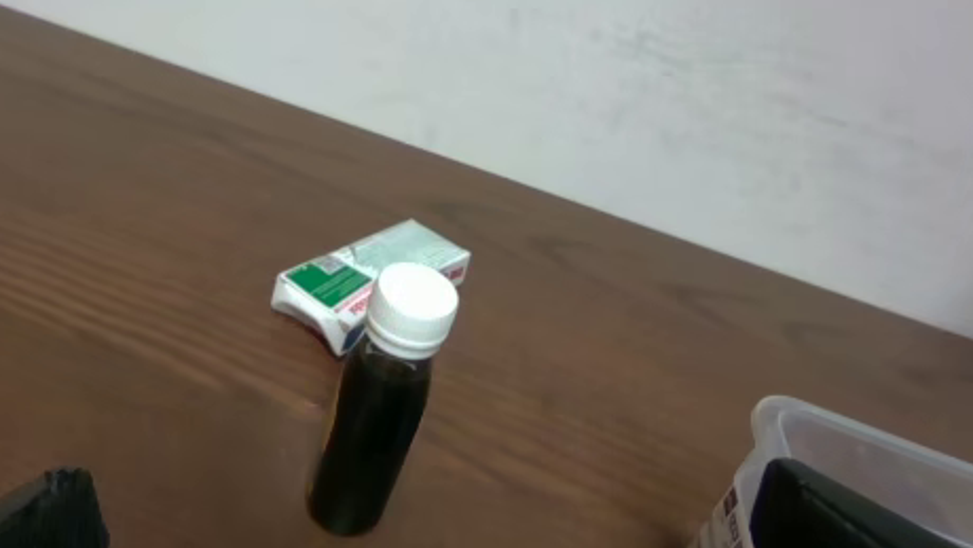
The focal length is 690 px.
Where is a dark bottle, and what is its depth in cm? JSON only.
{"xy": [413, 303], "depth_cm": 23.0}
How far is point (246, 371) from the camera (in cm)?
33.7
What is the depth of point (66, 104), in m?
0.513
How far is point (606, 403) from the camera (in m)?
0.395
